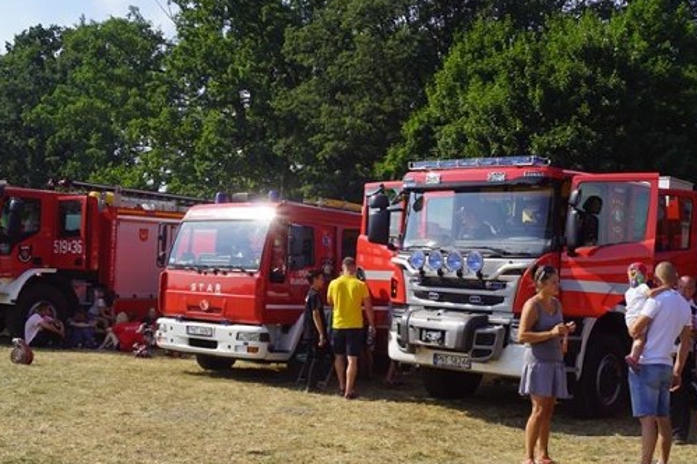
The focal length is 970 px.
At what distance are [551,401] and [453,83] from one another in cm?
2308

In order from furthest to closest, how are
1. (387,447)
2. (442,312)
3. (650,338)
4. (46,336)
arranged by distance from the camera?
(46,336)
(442,312)
(387,447)
(650,338)

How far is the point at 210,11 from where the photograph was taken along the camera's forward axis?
40789 millimetres

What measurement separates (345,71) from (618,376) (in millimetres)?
24299

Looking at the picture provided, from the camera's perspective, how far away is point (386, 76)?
35.1 m

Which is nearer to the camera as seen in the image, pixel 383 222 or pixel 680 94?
pixel 383 222

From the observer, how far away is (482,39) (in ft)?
102

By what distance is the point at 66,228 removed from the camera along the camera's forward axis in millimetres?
18728

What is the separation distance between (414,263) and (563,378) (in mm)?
3946

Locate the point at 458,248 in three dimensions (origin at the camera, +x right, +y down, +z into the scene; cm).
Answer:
(137, 20, 1192)

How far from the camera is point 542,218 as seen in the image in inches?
451

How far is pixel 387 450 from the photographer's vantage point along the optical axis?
9.28 m

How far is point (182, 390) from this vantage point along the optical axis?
13.2 meters

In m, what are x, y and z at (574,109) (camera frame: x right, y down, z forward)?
(6.07, -3.28, 25.90)

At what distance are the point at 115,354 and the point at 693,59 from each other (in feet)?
74.8

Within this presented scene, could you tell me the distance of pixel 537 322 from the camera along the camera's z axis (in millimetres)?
8365

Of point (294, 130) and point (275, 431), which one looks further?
point (294, 130)

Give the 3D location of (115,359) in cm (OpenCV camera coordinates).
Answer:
(-401, 220, 1663)

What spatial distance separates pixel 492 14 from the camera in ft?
112

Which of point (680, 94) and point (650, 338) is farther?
point (680, 94)

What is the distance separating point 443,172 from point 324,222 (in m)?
3.81

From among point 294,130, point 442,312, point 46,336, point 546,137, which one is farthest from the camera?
point 294,130

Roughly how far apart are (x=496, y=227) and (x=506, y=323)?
1.25 m
